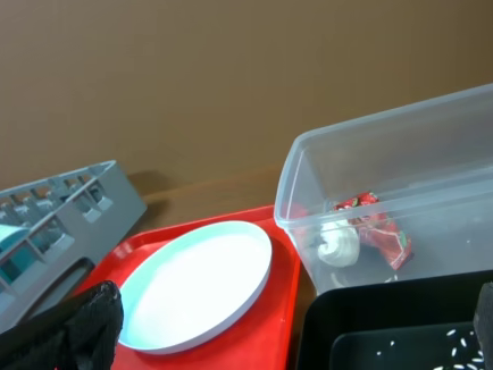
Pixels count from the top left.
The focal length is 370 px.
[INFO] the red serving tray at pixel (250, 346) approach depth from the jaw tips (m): 0.150
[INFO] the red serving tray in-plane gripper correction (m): 0.042 to the left, 0.202 down
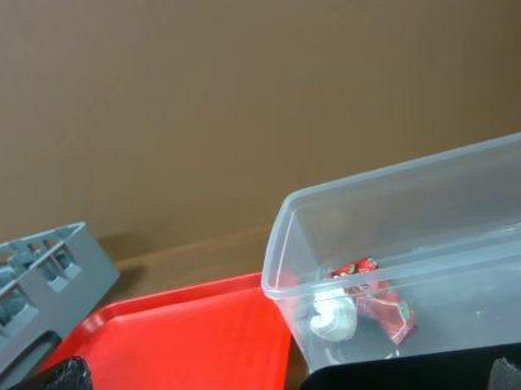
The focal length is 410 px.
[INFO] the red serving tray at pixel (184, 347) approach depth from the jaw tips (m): 0.266
